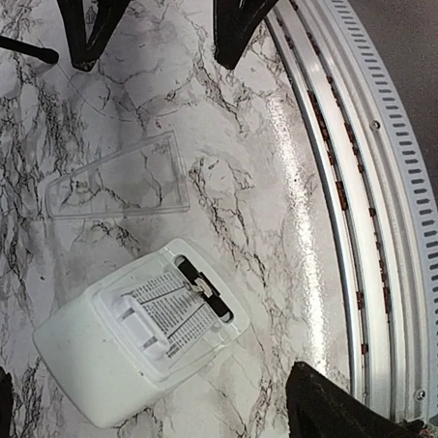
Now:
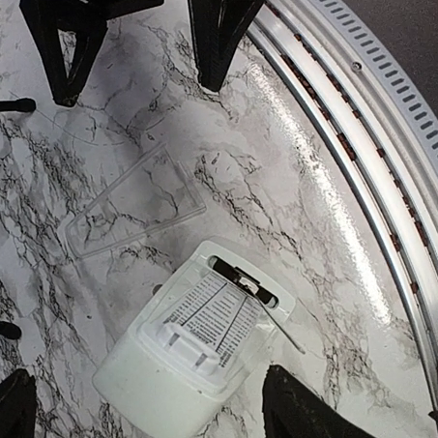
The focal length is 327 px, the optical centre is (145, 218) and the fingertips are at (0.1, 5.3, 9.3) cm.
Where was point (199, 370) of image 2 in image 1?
[146, 352]
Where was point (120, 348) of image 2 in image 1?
[71, 308]
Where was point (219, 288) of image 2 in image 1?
[180, 286]
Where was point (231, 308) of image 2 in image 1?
[188, 308]
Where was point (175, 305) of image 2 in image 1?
[136, 285]
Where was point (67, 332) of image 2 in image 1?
[16, 286]
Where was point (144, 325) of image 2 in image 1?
[102, 292]
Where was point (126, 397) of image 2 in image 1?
[63, 360]
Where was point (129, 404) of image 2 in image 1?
[64, 367]
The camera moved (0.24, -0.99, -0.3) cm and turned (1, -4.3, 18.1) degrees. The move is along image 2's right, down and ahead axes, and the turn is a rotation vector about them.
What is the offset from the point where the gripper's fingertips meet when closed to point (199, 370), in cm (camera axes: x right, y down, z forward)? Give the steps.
Match in image 1: (146, 352)
Lens distortion: too large to triangulate
Depth by eye ≈ 8.8 cm
Right of the camera ≈ 1.6 cm
Down from the camera ≈ 4.5 cm
From the fingertips = (right, down, depth) - fingertips = (1.6, 4.5, 8.8) - (0.1, 5.3, 9.3) = (1.5, -0.8, -0.5) cm
Would closing now pinch that exact spot? yes
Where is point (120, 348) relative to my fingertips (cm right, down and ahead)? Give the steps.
Match in image 1: (71, 308)
Lens distortion: too large to triangulate
Depth by eye ≈ 9.6 cm
Right of the camera ≈ -0.8 cm
Down from the camera ≈ 4.0 cm
From the fingertips = (right, down, depth) - fingertips = (-0.8, 4.0, 9.6) - (0.1, 5.3, 9.3) = (-0.9, -1.3, 0.3) cm
Would closing now pinch that exact spot? maybe
